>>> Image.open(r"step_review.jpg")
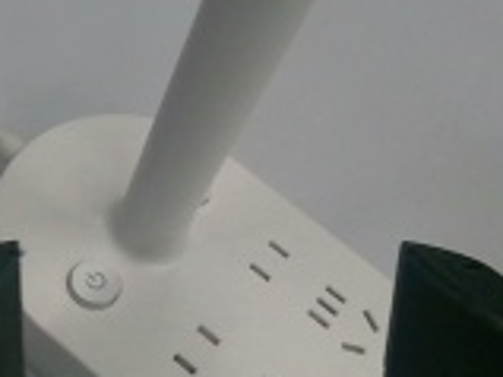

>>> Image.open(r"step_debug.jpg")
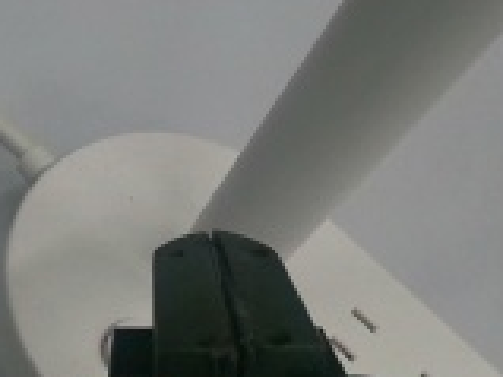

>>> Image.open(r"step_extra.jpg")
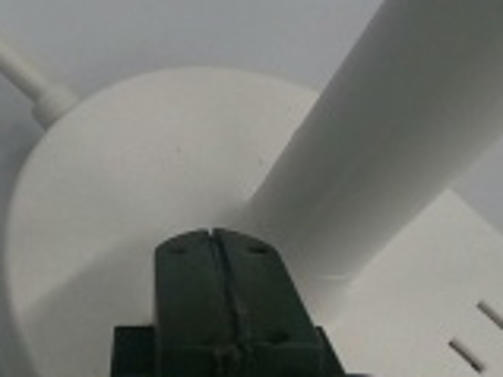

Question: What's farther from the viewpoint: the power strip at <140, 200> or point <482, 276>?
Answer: point <482, 276>

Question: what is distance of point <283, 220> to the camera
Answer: 9.4 cm

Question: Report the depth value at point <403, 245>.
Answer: 14.5 cm

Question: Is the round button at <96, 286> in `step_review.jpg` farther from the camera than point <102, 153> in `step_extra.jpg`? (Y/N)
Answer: Y

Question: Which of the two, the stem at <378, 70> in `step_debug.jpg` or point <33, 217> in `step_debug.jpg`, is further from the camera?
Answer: point <33, 217> in `step_debug.jpg`

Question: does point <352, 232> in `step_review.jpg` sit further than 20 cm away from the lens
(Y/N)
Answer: Y

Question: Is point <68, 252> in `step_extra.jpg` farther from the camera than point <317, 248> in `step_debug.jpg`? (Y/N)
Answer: N

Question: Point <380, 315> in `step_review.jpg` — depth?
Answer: 23.6 cm

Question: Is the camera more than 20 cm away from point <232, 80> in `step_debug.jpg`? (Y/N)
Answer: Y

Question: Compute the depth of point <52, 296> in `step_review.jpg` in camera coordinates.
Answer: 19.4 cm

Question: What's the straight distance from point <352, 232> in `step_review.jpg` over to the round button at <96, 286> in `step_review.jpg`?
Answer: 13.1 cm

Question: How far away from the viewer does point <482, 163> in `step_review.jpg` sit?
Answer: 35.5 cm

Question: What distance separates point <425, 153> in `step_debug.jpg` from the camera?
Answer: 29.8 cm

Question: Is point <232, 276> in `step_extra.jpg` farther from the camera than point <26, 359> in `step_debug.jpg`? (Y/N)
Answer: N

